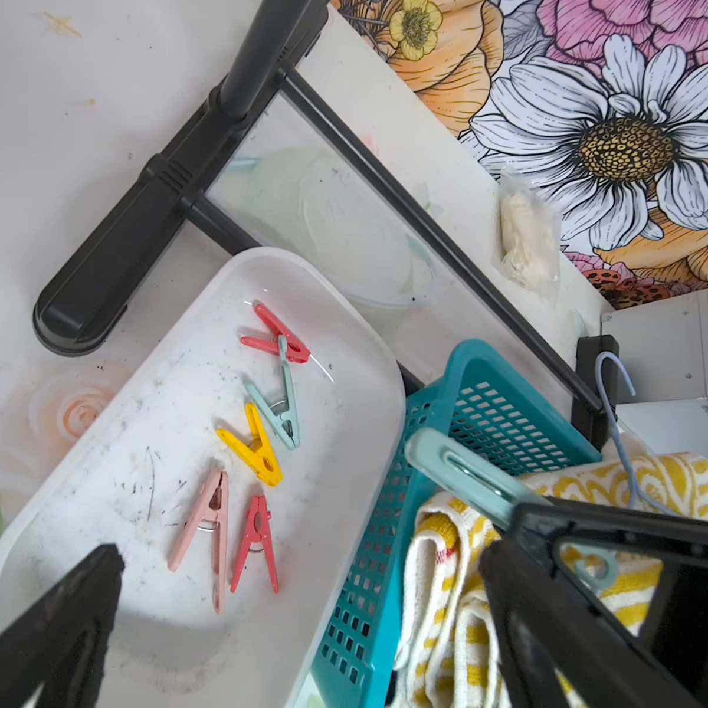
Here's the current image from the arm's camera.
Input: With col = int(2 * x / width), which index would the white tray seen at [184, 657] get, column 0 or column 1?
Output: column 0
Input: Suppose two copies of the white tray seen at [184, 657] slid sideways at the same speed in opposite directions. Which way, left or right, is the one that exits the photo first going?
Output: left
